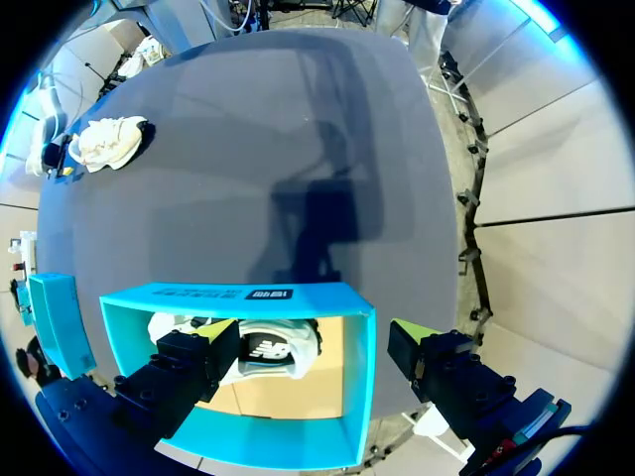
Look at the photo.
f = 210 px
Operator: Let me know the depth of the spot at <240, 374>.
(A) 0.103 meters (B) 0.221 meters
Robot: B
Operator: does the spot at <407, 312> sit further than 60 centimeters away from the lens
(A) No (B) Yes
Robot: A
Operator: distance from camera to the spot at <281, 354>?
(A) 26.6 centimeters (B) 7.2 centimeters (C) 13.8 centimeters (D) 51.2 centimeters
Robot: A
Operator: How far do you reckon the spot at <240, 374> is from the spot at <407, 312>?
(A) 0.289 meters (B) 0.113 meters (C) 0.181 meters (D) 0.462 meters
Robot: A
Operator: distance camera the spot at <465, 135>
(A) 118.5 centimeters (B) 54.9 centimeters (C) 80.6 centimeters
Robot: A
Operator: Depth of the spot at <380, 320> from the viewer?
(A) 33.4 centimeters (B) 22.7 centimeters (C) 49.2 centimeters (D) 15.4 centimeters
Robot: A
